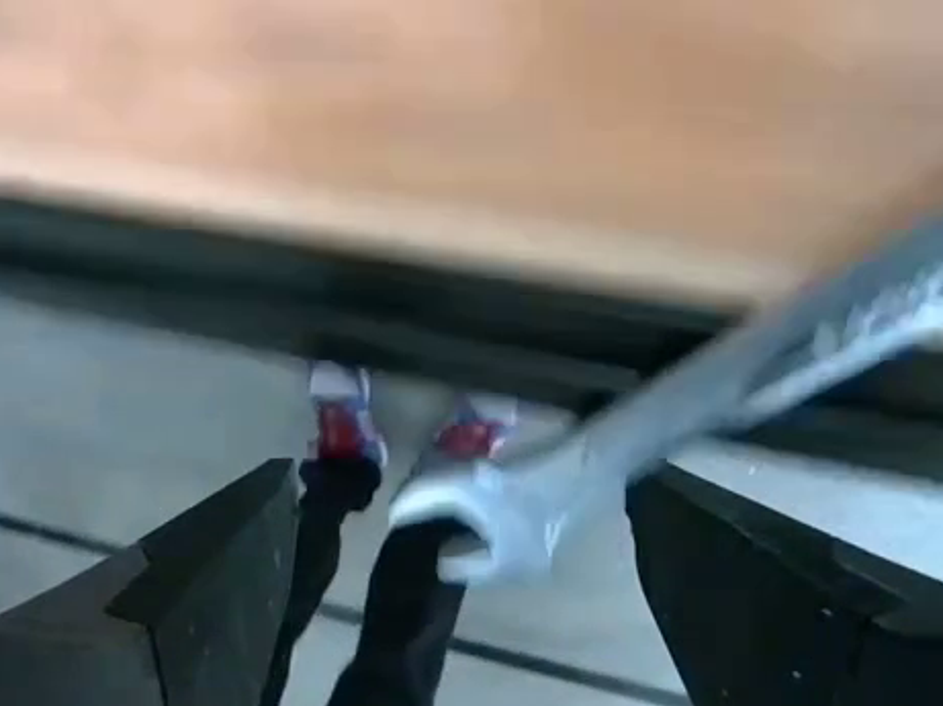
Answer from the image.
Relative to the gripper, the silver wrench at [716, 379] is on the right.
